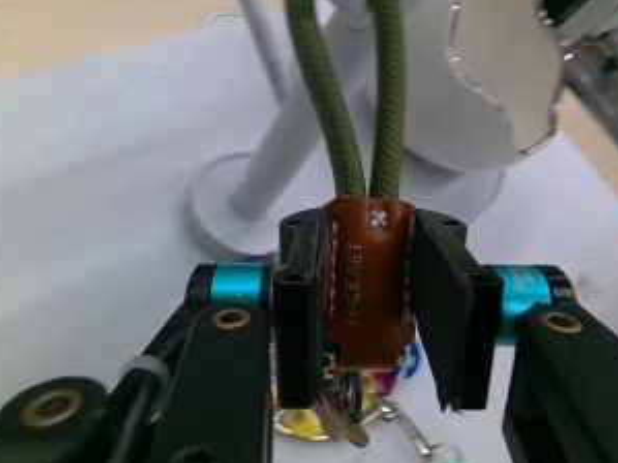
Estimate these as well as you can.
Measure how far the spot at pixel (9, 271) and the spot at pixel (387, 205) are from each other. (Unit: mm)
Straight line: 160 mm.
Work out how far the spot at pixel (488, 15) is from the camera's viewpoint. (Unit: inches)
The camera is 11.4 in from the spot at pixel (488, 15).
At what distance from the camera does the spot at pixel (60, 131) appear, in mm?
Around 214 mm.
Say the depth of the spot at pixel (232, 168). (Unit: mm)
Maybe 227 mm.
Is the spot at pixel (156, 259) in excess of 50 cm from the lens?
no
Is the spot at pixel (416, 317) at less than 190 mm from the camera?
yes
